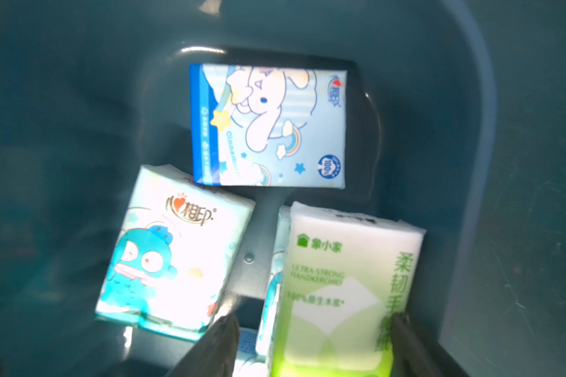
If a grasp were aimed at the exact centre of this view, on which side of the box at (475, 145) would the gripper close, left or right?
[A] right
[B] left
-> B
If the image were mistakenly rotated a full 360 degrees, which side of centre would the box at (475, 145) land on, right or left?
[A] left
[B] right
-> B
